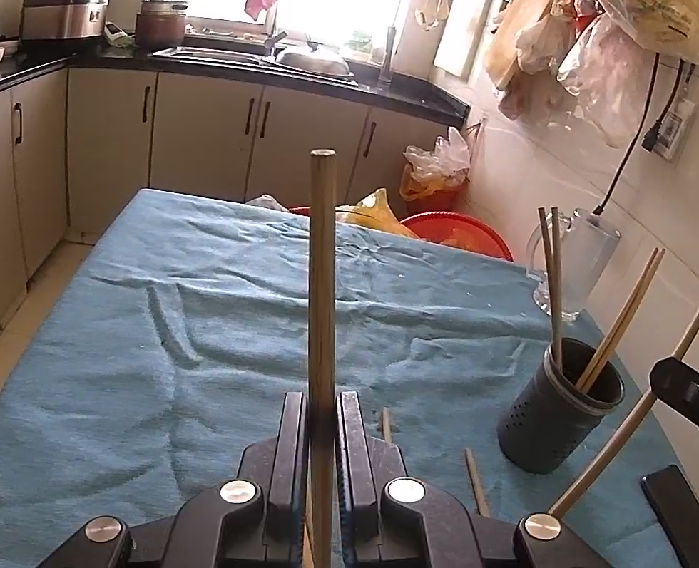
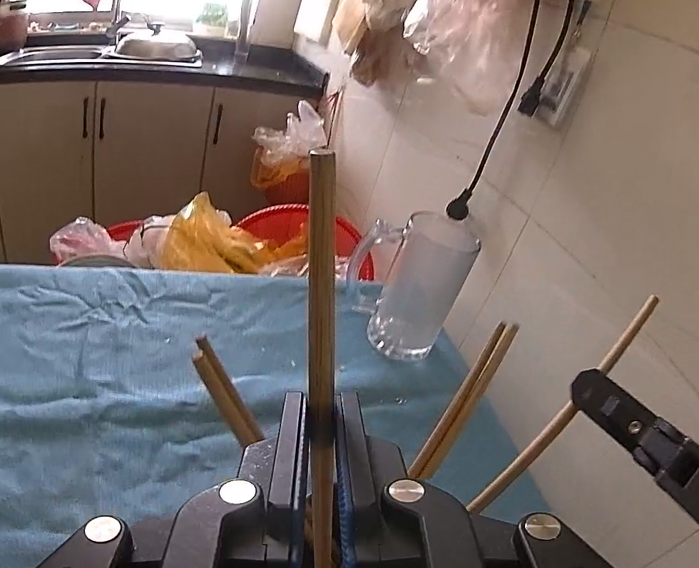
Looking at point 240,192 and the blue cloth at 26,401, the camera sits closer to the blue cloth at 26,401.
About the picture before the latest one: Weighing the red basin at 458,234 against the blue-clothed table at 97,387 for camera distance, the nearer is the blue-clothed table.
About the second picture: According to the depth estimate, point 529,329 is 56.4 cm from the camera.
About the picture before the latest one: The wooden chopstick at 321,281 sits 10.9 cm from the camera.
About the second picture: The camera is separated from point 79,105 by 105.2 cm.
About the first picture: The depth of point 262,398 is 33.9 cm.
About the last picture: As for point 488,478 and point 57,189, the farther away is point 57,189.
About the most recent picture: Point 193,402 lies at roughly 35.1 cm from the camera.
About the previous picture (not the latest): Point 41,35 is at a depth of 105.5 cm.
